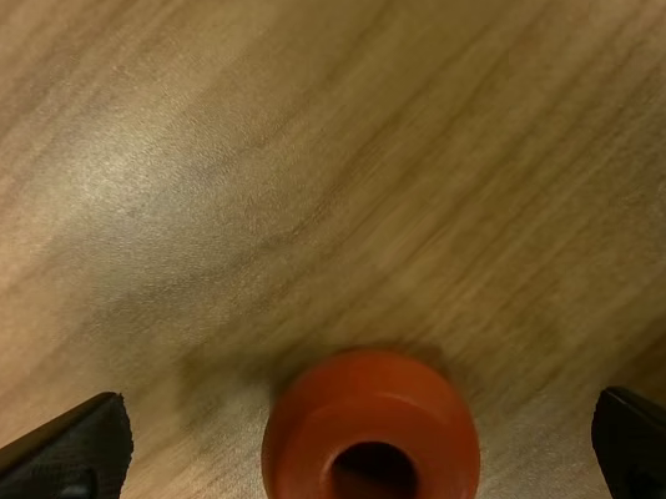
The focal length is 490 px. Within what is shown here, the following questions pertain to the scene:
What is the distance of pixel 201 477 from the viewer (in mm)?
114

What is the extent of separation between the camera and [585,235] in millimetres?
101

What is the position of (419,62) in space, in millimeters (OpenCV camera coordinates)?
(17, -38, 97)

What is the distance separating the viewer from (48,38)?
10.0 centimetres

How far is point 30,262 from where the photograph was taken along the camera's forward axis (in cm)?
10.8

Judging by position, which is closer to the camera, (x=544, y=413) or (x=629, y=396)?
(x=629, y=396)

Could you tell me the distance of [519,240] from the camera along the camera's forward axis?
0.102 meters

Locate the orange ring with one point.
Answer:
(373, 398)

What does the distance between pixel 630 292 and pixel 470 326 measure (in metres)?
0.035

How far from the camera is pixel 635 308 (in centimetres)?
10.2

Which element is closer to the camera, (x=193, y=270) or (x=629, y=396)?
(x=629, y=396)

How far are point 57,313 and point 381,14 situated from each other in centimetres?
9.4

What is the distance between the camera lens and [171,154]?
10.3 cm

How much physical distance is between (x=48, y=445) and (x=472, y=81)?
0.095 m

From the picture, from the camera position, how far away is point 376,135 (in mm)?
100

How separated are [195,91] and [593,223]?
0.087 m

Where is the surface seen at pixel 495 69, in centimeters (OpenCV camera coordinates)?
(3.3, -3.6, 9.6)
